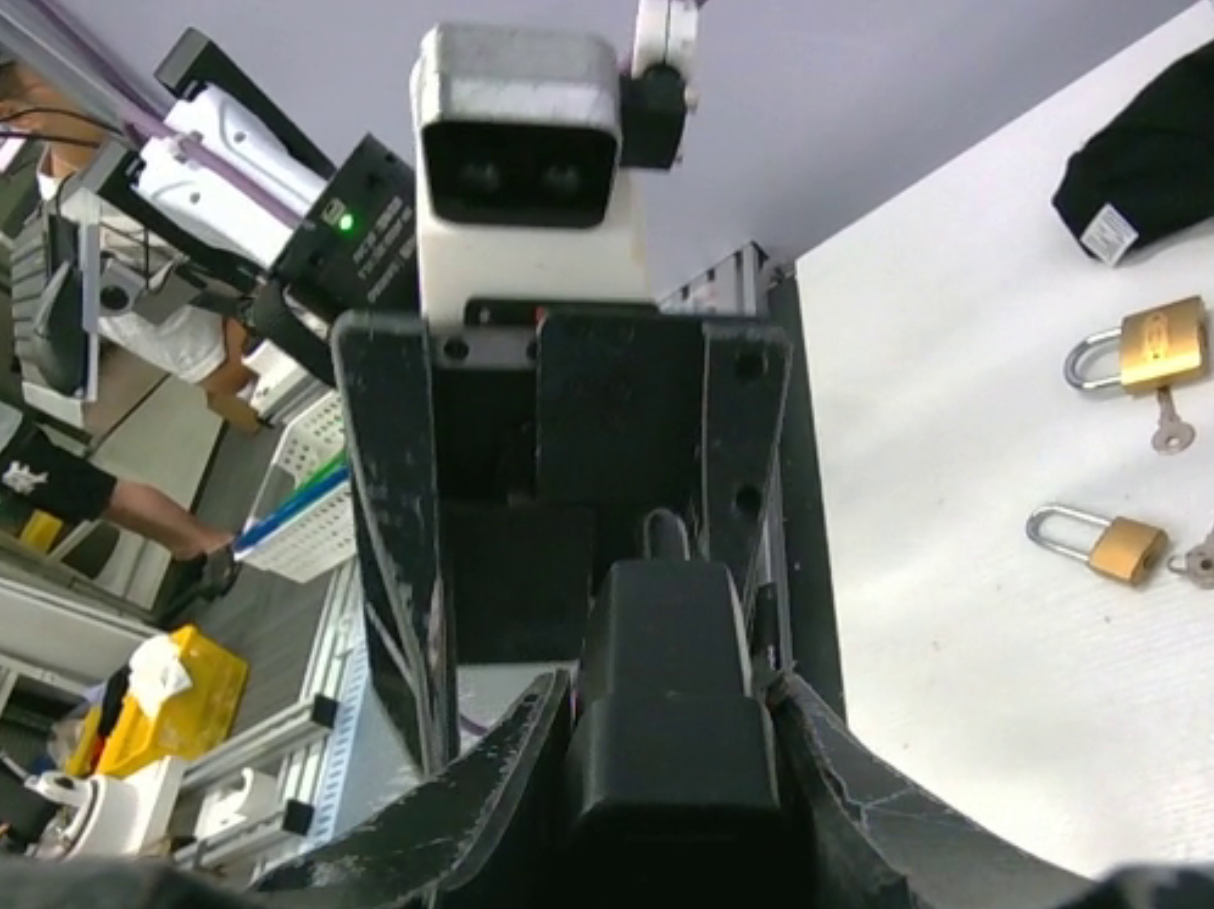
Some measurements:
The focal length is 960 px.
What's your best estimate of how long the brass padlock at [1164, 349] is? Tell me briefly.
Looks like 7.4 cm.

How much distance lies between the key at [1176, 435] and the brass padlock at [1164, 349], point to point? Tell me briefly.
Around 4.6 cm, point to point.

